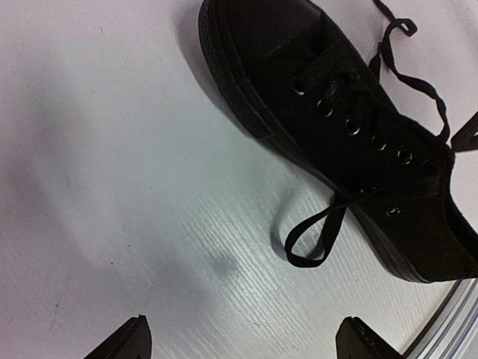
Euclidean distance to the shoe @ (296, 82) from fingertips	10.7 cm
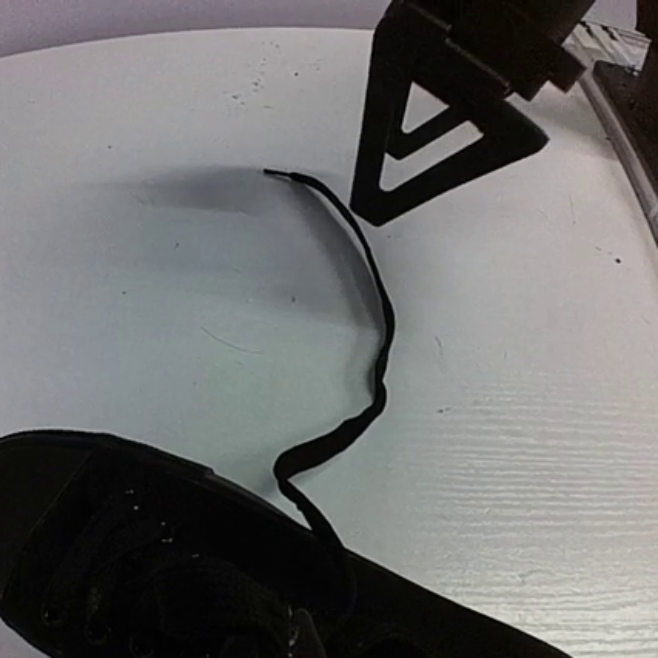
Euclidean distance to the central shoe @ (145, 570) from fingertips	6.7 cm
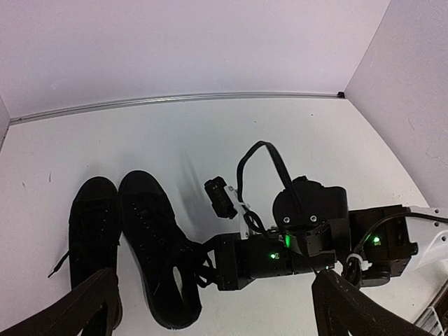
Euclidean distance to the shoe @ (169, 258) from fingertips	23.0 cm
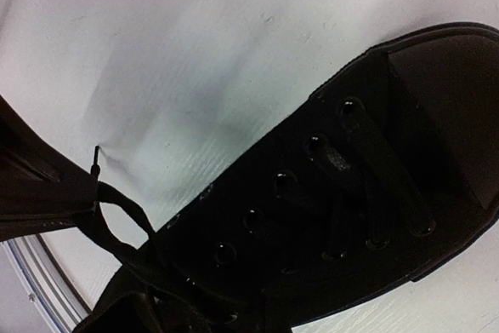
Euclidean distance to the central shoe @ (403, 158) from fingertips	6.6 cm
